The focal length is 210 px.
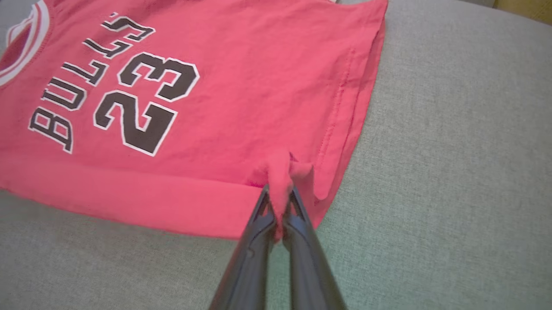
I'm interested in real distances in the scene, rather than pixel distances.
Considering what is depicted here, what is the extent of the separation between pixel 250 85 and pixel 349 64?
0.086m

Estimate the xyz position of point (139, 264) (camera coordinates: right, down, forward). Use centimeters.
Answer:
(-10.5, 7.1, 16.0)

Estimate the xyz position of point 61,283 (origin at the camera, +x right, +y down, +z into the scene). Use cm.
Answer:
(-17.6, 9.1, 16.5)

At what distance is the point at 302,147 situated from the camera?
165mm

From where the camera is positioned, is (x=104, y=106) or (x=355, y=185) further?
(x=104, y=106)

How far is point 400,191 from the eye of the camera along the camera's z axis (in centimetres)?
15.9

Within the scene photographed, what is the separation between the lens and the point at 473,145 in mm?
167

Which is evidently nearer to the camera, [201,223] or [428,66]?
[201,223]

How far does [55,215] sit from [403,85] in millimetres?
323

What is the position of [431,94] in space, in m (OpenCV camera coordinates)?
(0.135, -0.068, 0.182)

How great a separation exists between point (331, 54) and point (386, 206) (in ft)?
0.459

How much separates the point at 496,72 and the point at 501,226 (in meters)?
0.147

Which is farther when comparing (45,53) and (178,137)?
(45,53)

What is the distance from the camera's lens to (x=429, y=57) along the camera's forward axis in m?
0.195

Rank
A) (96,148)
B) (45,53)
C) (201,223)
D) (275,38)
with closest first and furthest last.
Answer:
(201,223)
(96,148)
(275,38)
(45,53)

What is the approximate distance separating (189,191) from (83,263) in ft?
0.417

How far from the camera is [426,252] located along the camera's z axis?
5.83 inches

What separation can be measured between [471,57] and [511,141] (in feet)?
0.296

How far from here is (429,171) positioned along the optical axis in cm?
16.3

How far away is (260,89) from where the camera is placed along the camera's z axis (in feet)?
0.612

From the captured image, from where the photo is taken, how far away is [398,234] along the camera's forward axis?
5.98 inches

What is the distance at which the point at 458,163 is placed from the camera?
6.43 inches

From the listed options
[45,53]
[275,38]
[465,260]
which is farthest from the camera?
[45,53]
